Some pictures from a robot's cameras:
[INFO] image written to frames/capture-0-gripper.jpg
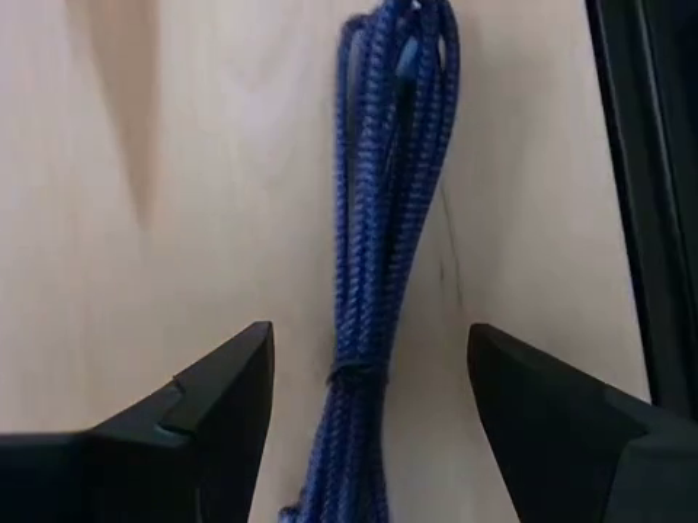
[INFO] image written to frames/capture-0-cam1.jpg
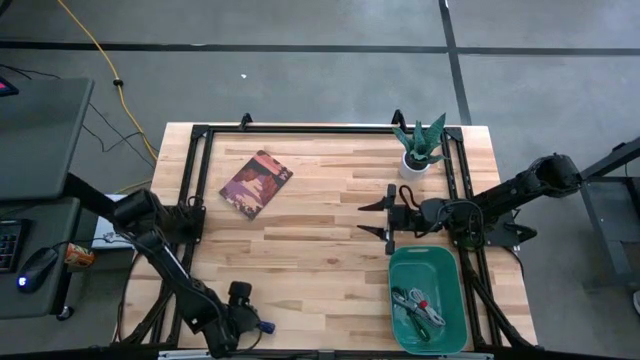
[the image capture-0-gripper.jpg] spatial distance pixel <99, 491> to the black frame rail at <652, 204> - 6 in
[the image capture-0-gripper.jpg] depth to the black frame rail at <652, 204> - 5 in
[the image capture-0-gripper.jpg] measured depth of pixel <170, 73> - 5 in
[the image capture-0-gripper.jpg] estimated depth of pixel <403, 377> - 5 in
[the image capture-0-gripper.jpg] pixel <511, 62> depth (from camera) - 5 in
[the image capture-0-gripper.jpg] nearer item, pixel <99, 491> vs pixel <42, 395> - pixel <99, 491>
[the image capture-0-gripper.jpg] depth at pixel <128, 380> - 5 in
